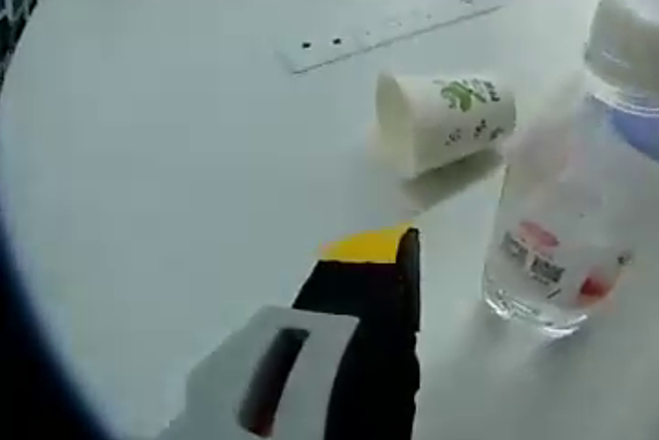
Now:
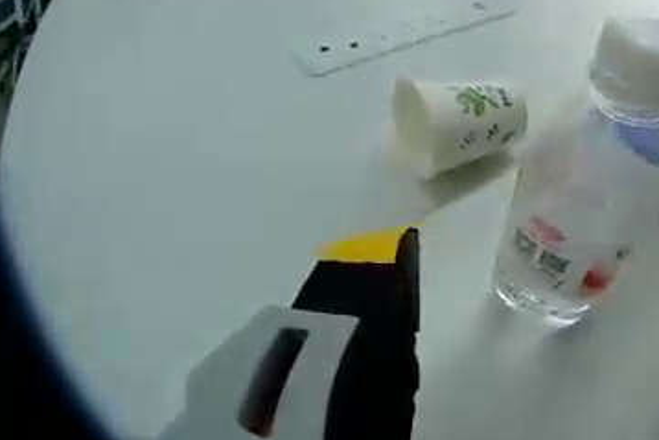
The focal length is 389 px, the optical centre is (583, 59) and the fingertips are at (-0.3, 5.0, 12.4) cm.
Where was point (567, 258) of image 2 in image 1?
[562, 266]
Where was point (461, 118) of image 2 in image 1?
[446, 114]
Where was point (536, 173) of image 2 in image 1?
[525, 171]
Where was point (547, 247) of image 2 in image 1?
[540, 254]
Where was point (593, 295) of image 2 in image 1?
[591, 304]
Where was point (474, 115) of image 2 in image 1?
[460, 110]
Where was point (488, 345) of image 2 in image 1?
[480, 353]
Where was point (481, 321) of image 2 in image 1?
[472, 329]
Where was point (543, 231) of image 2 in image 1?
[535, 235]
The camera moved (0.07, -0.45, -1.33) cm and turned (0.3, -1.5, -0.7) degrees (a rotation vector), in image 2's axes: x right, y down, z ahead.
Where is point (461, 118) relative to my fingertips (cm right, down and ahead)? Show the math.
Match in image 1: (446, 114)
Lens distortion: small
Without the rotation = (446, 114) rotated by (-0.3, 1.5, 0.7) degrees = (457, 114)
Shift in x = 457 − 461 = -4 px, too small to triangulate
Estimated depth ≈ 23.7 cm
Right of the camera ≈ -7.8 cm
Down from the camera ≈ 3.8 cm
From the fingertips = (right, down, depth) − fingertips = (-7.8, 3.8, 23.7) − (-0.3, 5.0, 12.4) = (-7.5, -1.2, 11.3) cm
If I closed now, would that point be between the fingertips? no
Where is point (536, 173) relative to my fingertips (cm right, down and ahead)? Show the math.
Match in image 1: (525, 171)
Lens distortion: small
Without the rotation = (525, 171) rotated by (-0.3, 1.5, 0.7) degrees = (534, 172)
Shift in x = 534 − 536 = -2 px, too small to triangulate
Estimated depth ≈ 13.2 cm
Right of the camera = (x − centre x) × depth / focal length = (536 − 583) × 13.2 / 389 = -1.6 cm
Down from the camera = (y − centre y) × depth / focal length = (173 − 59) × 13.2 / 389 = 3.9 cm
From the fingertips = (right, down, depth) − fingertips = (-1.6, 3.9, 13.2) − (-0.3, 5.0, 12.4) = (-1.3, -1.1, 0.8) cm
If I closed now, would that point be between the fingertips? maybe
